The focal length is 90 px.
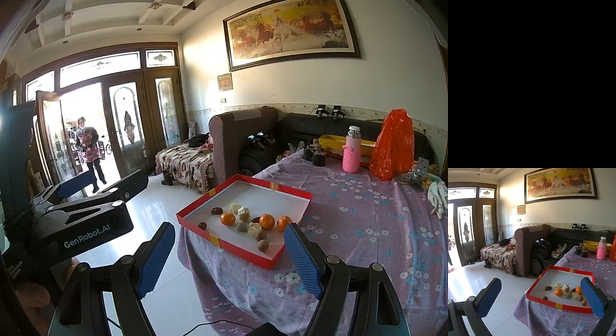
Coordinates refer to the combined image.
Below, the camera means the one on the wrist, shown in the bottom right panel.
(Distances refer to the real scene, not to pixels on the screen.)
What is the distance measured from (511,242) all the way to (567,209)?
5.610 ft

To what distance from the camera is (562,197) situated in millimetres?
1847

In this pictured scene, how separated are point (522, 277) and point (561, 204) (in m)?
1.83

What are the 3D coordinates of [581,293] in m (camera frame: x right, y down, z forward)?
(0.197, 0.169, 0.318)

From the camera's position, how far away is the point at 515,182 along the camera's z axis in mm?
2450

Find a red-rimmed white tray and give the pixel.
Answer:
[559,305]

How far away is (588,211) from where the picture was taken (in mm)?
1629

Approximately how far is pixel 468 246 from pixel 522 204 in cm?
213.6

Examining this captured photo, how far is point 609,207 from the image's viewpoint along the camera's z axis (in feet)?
4.29

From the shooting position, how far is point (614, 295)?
0.27m

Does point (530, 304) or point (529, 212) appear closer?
point (530, 304)

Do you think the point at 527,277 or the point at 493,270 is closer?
the point at 527,277

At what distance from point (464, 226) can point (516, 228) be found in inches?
68.97

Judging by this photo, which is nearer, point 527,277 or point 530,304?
point 530,304

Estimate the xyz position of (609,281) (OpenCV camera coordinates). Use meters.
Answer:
(0.421, 0.166, 0.368)

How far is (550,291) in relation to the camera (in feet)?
1.21

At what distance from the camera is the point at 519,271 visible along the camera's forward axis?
1.82 meters

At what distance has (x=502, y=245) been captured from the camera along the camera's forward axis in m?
2.64
